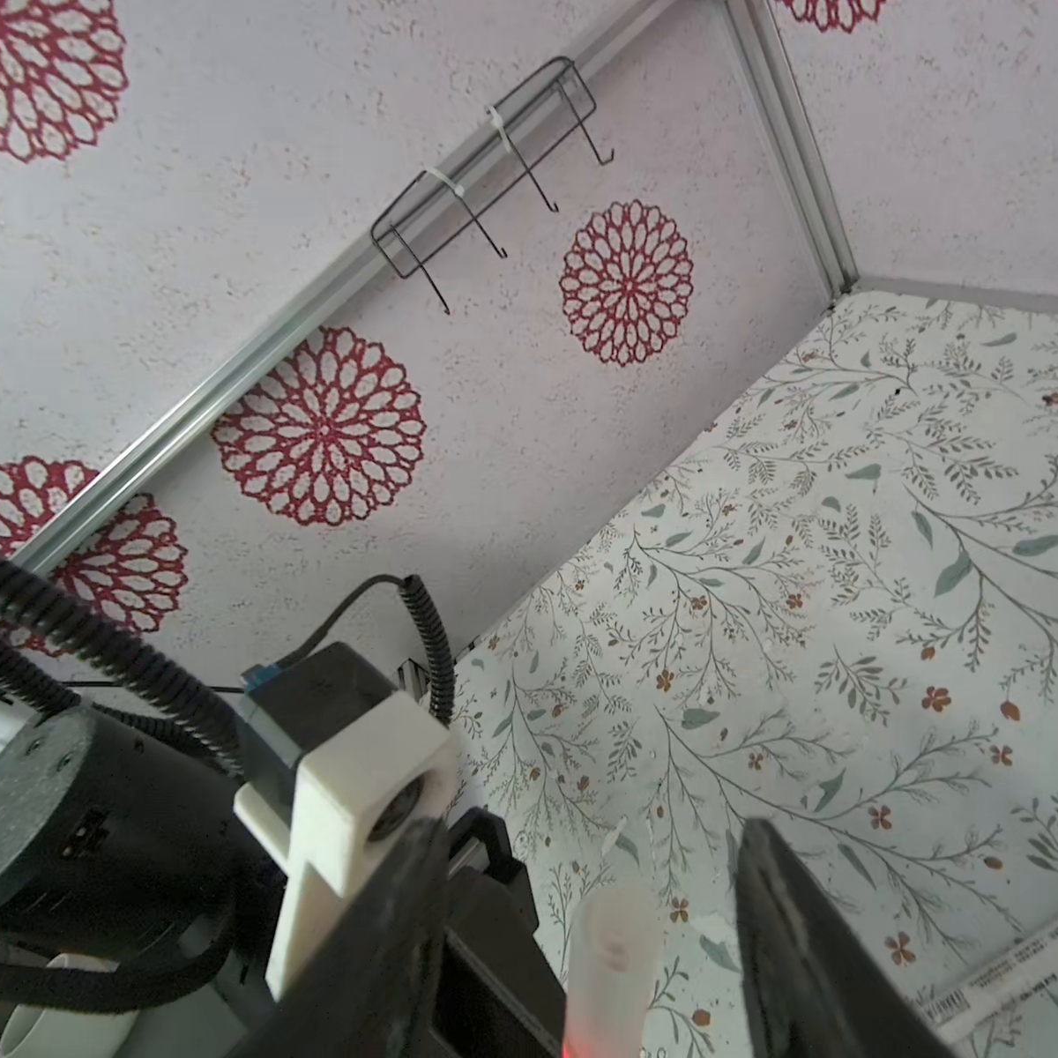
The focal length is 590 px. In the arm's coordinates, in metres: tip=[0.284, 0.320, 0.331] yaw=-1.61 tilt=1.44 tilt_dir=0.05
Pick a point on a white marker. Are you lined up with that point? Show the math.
White marker: pixel (1023, 972)
Going straight down, the gripper lands: below the image
Offset right in the image ≈ 0.046 m
Offset up in the image ≈ 0.055 m
Image right, in the arm's axes = (cos(yaw), sin(yaw)) = (cos(-1.61), sin(-1.61)) = (-0.039, -0.999)
Image up, in the arm's axes = (-sin(yaw), cos(yaw)) = (0.999, -0.039)
Move = offset right × image right + offset up × image up = 0.046 × (-0.039, -0.999) + 0.055 × (0.999, -0.039) = (0.053, -0.048) m
New position = tip + move = (0.284, 0.320) + (0.053, -0.048) = (0.337, 0.272) m
Distance to move = √(0.053² + (-0.048)²) = 0.072 m
Lined up (within 0.02 m)? 0.072 ≥ 0.02, so no
